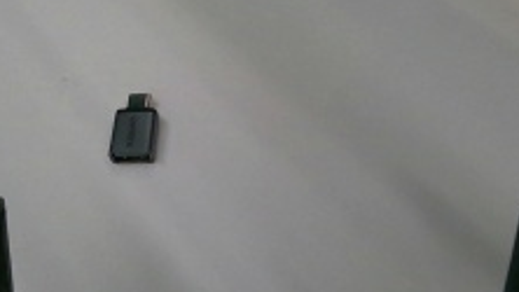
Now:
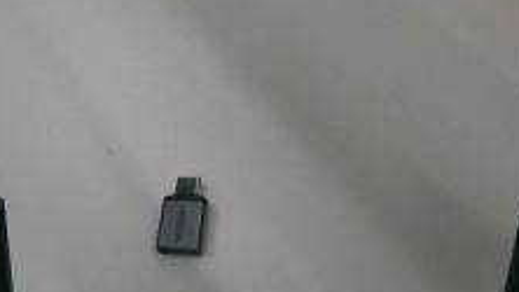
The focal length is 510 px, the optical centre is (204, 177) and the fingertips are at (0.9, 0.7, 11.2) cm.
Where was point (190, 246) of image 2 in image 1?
[141, 151]
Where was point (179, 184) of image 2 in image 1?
[130, 99]
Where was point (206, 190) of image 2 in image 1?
[157, 105]
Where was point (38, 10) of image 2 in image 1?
out of view
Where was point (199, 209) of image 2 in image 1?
[149, 118]
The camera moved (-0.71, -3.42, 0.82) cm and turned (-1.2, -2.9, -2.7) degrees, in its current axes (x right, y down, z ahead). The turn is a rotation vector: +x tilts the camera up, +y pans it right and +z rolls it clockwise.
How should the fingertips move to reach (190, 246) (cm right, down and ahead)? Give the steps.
Same point in image 1: (141, 151)
Lens distortion: small
Corrected for the turn = (141, 151) rotated by (1.2, 2.9, 2.7) degrees = (169, 138)
Shift in y = 138 - 246 = -108 px
Pixels from centre = 138 - 177 = -39 px
Depth = (focal length * move down - pixels from centre * move ahead) / shift = (510 * (-3.42) - (-39) * 0.82) / (-108) = (-1744.2 - (-31.98)) / (-108) = -1712.22 / (-108) = 15.9 cm
Right of the camera = (x - centre x) * depth / focal length = (190 - 204) * 15.9 / 510 = -0.4 cm
Down from the camera = (y - centre y) * depth / focal length = (246 - 177) * 15.9 / 510 = 2.2 cm
From the fingertips = (right, down, depth) - fingertips = (-0.4, 2.2, 15.9) - (0.9, 0.7, 11.2) = (-1.3, 1.5, 4.7) cm
If I closed now, would that point be between the fingertips? no
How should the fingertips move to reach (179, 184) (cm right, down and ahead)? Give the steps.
Same point in image 1: (130, 99)
Lens distortion: small
Corrected for the turn = (130, 99) rotated by (1.2, 2.9, 2.7) degrees = (160, 86)
Shift in y = 86 - 184 = -98 px
Pixels from centre = 86 - 177 = -91 px
Depth = (focal length * move down - pixels from centre * move ahead) / shift = (510 * (-3.42) - (-91) * 0.82) / (-98) = (-1744.2 - (-74.62)) / (-98) = -1669.58 / (-98) = 17.0 cm
Right of the camera = (x - centre x) * depth / focal length = (179 - 204) * 17.0 / 510 = -0.8 cm
Down from the camera = (y - centre y) * depth / focal length = (184 - 177) * 17.0 / 510 = 0.2 cm
From the fingertips = (right, down, depth) - fingertips = (-0.8, 0.2, 17.0) - (0.9, 0.7, 11.2) = (-1.7, -0.5, 5.8) cm
If I closed now, would that point be between the fingertips? no
